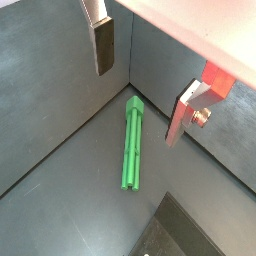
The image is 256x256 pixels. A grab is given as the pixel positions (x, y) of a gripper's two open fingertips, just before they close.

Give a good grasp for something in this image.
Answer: [[120, 142], [145, 145]]

